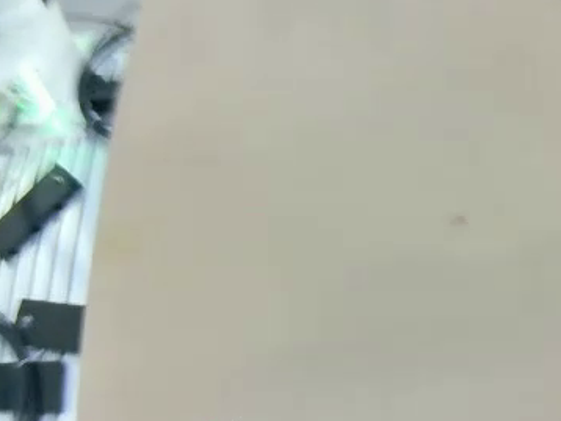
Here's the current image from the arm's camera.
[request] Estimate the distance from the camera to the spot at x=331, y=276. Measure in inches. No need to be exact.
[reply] approx. 20 inches
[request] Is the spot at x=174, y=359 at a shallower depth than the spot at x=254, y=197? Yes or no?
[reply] yes
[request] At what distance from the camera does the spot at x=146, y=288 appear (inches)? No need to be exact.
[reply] approx. 20 inches
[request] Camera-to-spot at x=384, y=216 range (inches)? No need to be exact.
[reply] approx. 21 inches
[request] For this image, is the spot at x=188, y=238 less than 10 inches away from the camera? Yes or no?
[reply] no
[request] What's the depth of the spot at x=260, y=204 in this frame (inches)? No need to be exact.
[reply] approx. 21 inches
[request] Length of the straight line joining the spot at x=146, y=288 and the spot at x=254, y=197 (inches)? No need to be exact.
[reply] approx. 5 inches
